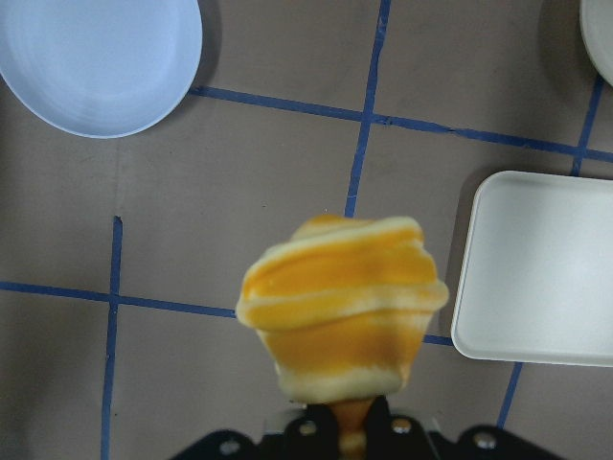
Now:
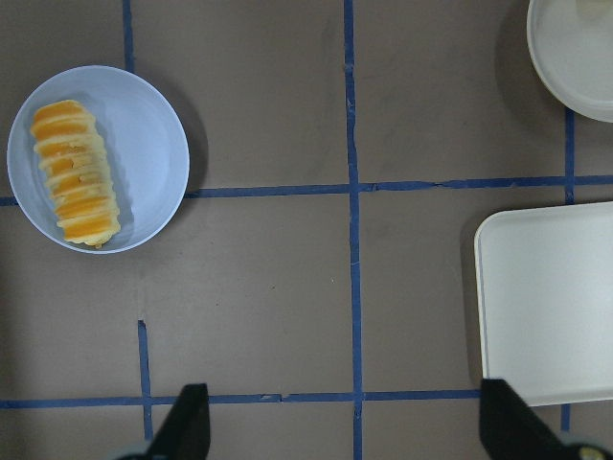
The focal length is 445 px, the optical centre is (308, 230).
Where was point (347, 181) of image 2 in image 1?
[361, 109]
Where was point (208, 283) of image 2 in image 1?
[196, 189]
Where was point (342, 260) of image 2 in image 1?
[340, 190]
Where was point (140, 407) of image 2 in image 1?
[106, 304]
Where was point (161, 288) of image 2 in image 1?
[144, 187]
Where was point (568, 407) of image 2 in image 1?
[520, 366]
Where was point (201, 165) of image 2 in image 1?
[208, 59]
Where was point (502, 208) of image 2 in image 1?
[509, 167]
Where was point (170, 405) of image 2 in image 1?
[138, 307]
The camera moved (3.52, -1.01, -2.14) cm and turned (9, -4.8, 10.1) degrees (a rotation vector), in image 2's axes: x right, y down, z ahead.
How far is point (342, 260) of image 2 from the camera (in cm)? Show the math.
Same point in image 1: (340, 190)
Lens distortion: small
Without the rotation = (340, 190) rotated by (-9, 4.8, -10.1) degrees = (376, 251)
Parallax in x = 376 - 342 = 34 px
Pixels from centre = 376 - 308 = 68 px
Depth = (focal length × move right - pixels from centre × move ahead) / parallax = (445 × 3.52 - 68 × (-2.14)) / 34 = (1566.4 - (-145.52)) / 34 = 1711.92 / 34 = 50.4 cm
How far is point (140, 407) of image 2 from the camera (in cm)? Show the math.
Same point in image 1: (106, 304)
Lens distortion: small
Without the rotation = (106, 304) rotated by (-9, 4.8, -10.1) degrees = (164, 406)
Parallax in x = 164 - 140 = 24 px
Pixels from centre = 164 - 308 = -144 px
Depth = (focal length × move right - pixels from centre × move ahead) / parallax = (445 × 3.52 - (-144) × (-2.14)) / 24 = (1566.4 - 308.16) / 24 = 1258.24 / 24 = 52.4 cm
